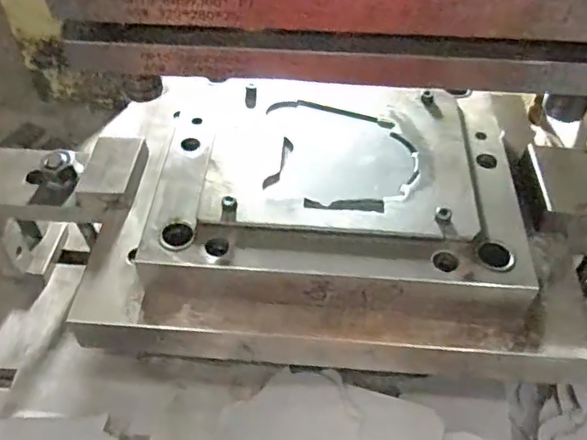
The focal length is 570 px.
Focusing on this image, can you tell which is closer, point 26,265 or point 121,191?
point 121,191

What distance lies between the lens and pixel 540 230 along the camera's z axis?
54.1 centimetres

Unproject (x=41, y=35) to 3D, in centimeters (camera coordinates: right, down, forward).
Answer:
(-36.8, -27.0, 81.7)

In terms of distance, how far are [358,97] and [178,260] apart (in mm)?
254

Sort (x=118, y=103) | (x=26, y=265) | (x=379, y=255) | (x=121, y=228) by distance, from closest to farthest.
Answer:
(x=379, y=255) < (x=121, y=228) < (x=26, y=265) < (x=118, y=103)

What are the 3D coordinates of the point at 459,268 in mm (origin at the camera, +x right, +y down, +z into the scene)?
(132, 39, 458)

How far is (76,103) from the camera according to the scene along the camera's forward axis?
0.867 metres

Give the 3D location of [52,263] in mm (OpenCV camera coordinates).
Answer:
(-290, 52, 678)

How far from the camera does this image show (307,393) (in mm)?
553

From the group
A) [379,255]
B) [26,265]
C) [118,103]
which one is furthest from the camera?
[118,103]

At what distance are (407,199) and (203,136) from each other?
203 mm

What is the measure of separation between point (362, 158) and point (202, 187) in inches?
5.89

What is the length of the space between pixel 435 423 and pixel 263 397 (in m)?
0.163

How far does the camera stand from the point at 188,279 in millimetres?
479

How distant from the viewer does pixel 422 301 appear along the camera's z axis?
46.2 centimetres

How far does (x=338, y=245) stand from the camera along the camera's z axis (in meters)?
0.474

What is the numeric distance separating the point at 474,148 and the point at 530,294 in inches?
5.98

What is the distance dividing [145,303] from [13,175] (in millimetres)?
223

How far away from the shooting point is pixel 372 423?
52.7 centimetres

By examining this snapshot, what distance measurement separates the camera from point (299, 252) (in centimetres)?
47.0

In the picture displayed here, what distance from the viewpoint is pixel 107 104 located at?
2.880ft

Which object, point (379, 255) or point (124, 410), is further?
point (124, 410)
